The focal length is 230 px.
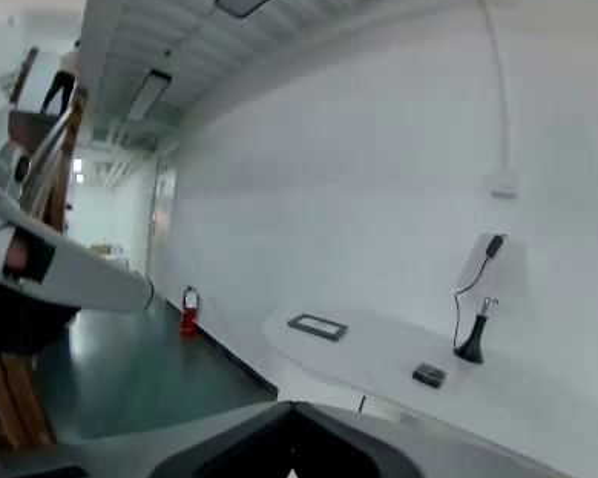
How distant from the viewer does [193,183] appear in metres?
2.37

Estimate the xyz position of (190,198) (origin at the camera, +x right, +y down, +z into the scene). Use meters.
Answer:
(-1.135, -0.460, 2.374)

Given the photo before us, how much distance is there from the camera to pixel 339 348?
0.54 m

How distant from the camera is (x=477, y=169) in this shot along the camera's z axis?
0.76 m

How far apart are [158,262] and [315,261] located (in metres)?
2.77

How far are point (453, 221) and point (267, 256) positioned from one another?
1.03 metres

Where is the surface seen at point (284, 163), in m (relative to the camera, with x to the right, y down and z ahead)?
(-0.089, -0.475, 1.456)

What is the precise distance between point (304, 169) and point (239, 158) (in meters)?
0.72

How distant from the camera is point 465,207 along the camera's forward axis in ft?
2.53

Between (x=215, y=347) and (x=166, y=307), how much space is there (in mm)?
1241

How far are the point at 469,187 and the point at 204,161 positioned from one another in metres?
2.22

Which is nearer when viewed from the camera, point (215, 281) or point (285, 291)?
point (285, 291)

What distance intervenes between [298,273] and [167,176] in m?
2.78

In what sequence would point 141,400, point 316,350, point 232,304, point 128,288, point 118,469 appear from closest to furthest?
point 118,469 < point 128,288 < point 316,350 < point 141,400 < point 232,304

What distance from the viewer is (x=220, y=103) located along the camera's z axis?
2.23m

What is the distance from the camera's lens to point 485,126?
0.75 m

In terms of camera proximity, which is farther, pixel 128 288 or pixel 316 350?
pixel 316 350

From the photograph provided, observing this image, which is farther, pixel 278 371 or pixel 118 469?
pixel 278 371

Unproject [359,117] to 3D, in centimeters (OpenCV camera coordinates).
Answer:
(29.9, -62.5, 113.6)

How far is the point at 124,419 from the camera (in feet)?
2.72

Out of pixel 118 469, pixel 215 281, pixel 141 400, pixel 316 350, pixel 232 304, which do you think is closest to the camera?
pixel 118 469

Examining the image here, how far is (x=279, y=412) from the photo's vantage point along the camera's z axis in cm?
8.3

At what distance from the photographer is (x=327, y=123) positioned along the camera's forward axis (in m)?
1.27
